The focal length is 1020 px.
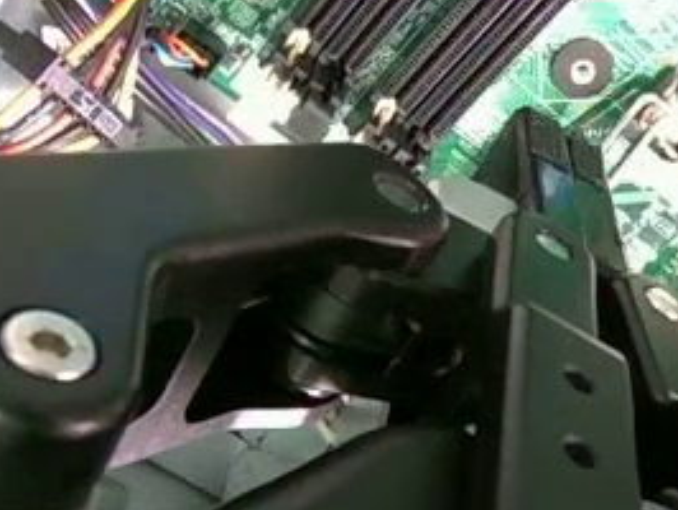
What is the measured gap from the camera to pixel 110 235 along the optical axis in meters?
0.093

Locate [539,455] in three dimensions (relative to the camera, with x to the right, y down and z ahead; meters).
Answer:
(0.017, 0.017, 0.083)

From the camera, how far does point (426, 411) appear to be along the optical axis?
117 millimetres

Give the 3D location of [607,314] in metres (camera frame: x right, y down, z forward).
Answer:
(0.035, 0.008, 0.129)

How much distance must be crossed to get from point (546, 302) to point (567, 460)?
3.1 centimetres

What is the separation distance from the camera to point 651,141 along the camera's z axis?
19.7cm

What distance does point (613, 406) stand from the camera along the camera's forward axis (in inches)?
3.76

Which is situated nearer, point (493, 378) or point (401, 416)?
point (493, 378)

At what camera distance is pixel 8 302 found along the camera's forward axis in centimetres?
8.1

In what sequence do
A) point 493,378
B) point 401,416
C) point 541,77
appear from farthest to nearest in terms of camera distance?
point 541,77 > point 401,416 > point 493,378

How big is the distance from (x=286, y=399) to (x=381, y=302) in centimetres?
1.5

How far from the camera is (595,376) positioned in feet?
0.324

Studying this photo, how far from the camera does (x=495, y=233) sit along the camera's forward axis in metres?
0.130

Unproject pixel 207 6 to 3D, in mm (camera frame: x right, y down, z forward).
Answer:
(-24, -46, 198)

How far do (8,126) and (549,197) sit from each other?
85 mm

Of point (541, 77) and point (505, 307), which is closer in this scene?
point (505, 307)

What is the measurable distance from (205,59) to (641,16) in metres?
0.081

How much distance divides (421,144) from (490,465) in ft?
0.401

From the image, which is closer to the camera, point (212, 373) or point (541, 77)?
point (212, 373)

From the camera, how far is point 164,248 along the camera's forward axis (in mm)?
95

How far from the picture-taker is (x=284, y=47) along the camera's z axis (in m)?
0.191

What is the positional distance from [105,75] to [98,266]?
3.59 inches

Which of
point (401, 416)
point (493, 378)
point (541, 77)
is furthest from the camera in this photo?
point (541, 77)
